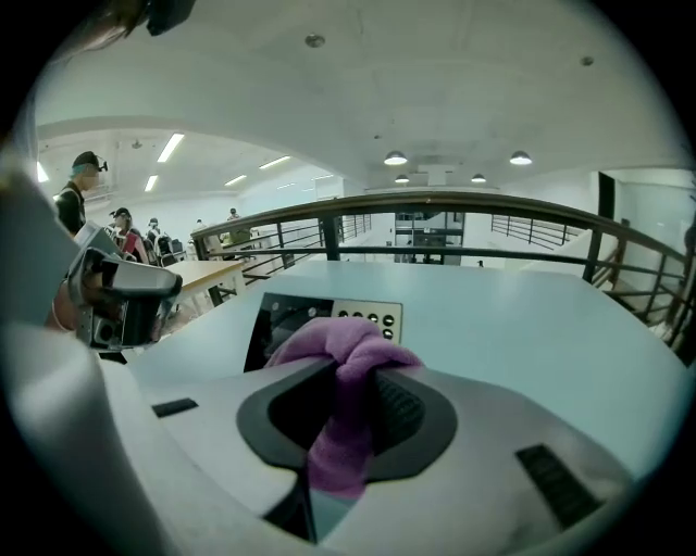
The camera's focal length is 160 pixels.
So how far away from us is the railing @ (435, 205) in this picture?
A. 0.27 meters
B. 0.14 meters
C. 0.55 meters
C
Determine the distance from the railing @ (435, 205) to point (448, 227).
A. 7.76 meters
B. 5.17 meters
A
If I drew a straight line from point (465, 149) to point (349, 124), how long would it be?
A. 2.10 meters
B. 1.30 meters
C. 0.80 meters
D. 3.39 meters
D
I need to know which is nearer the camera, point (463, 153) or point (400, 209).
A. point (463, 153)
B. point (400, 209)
B
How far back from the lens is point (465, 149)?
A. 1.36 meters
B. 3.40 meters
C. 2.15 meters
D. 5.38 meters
B
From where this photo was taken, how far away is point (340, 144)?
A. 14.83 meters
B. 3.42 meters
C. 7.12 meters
B
